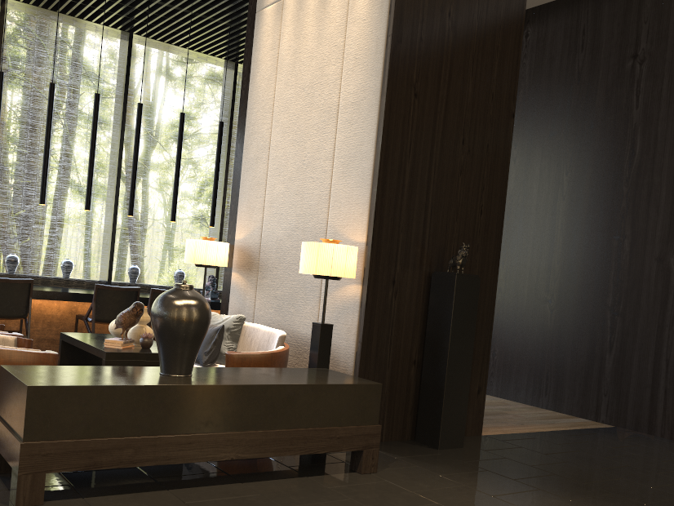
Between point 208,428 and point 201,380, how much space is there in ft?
0.81

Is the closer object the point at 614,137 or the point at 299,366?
the point at 299,366

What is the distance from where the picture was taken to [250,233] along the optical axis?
6251 millimetres

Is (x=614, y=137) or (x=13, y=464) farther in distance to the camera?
(x=614, y=137)

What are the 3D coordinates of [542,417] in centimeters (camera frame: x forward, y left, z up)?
(667, -191, -153)

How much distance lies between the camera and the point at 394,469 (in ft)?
13.8

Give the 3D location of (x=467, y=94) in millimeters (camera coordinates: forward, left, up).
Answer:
(5310, -944, 1140)

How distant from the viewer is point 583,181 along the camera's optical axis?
23.4 ft

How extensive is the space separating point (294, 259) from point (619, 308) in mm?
3137

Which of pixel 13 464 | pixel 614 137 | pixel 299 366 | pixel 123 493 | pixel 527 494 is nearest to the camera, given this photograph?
pixel 13 464

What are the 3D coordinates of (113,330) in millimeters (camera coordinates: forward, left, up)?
(4953, 1544, -533)

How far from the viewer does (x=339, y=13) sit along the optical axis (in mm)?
5468

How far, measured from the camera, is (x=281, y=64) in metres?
6.10

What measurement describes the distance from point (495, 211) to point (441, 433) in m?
1.75

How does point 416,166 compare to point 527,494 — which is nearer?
point 527,494

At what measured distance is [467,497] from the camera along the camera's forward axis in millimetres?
3777

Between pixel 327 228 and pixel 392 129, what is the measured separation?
2.89ft

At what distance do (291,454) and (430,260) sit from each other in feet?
6.38

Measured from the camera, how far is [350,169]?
16.9 ft

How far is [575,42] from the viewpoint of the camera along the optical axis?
741cm

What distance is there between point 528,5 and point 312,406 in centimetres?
572

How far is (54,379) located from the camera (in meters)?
3.22

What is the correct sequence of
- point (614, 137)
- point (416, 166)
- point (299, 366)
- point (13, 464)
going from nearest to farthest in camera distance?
point (13, 464) → point (416, 166) → point (299, 366) → point (614, 137)
